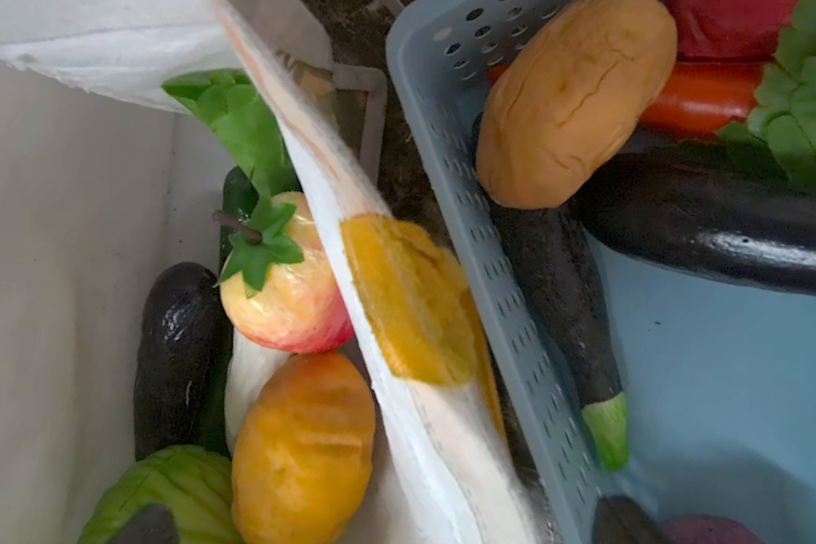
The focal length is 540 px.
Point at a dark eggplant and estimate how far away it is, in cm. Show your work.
Location: (186, 324)
Edge pixels: (137, 357), (210, 366)
Size in the image = √((210 − 137)² + (366 − 357)²) = 74 px
True size ≈ 3.8 cm
Distance from the camera = focal length × true size / size in the image = 540 × 3.8 / 74 = 27.7 cm
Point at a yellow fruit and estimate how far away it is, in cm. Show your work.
Location: (309, 429)
Edge pixels: (237, 439), (369, 479)
Size in the image = √((369 − 237)² + (479 − 439)²) = 138 px
True size ≈ 5.8 cm
Distance from the camera = focal length × true size / size in the image = 540 × 5.8 / 138 = 22.7 cm
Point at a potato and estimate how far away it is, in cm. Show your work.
Location: (567, 102)
Edge pixels: (518, 54), (626, 140)
Size in the image = √((626 − 518)² + (140 − 54)²) = 138 px
True size ≈ 5.1 cm
Distance from the camera = focal length × true size / size in the image = 540 × 5.1 / 138 = 20.0 cm
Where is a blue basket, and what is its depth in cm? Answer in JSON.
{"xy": [712, 432], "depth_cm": 24.4}
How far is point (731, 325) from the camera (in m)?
0.244
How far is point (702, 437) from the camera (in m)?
0.245
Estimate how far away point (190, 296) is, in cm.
28.7
